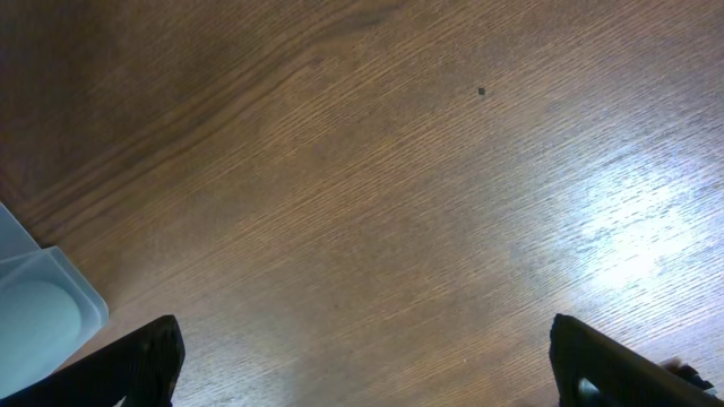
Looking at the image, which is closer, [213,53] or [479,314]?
[213,53]

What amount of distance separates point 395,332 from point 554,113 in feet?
0.62

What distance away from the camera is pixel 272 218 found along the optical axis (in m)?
0.27

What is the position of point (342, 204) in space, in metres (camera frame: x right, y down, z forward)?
(-0.012, 0.001, 0.258)

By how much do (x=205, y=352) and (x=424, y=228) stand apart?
0.20 m

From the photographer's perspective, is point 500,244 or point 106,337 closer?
point 500,244

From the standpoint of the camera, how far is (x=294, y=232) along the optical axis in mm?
266

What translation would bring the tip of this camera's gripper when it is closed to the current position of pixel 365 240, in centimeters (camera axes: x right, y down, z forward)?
(0.5, -0.8, 16.8)

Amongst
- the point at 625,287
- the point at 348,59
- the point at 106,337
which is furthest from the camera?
the point at 106,337

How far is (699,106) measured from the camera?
22.4 cm

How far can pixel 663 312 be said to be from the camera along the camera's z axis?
25.7cm

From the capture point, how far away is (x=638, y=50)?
0.720 feet

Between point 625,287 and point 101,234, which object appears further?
point 101,234

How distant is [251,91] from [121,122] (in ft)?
0.32

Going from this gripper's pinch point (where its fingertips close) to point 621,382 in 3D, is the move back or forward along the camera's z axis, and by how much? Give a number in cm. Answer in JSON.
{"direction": "back", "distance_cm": 2.8}

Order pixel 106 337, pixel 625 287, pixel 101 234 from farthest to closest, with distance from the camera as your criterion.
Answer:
pixel 106 337
pixel 101 234
pixel 625 287

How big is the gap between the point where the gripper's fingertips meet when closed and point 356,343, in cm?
20.3

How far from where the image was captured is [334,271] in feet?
0.89

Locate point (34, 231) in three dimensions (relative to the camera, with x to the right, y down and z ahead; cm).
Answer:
(-25.4, 2.3, 28.4)

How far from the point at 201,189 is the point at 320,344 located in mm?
148

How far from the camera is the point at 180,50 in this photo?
9.56 inches

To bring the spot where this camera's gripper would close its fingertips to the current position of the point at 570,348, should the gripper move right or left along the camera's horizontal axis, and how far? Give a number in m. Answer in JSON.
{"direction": "right", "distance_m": 0.049}

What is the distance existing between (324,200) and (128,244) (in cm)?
15.8

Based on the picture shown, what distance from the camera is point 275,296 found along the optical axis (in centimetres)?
28.0

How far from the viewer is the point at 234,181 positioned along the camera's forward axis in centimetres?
26.1

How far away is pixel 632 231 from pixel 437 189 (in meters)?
0.14

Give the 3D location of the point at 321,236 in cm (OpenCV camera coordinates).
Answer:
(-2.7, 2.5, 26.5)
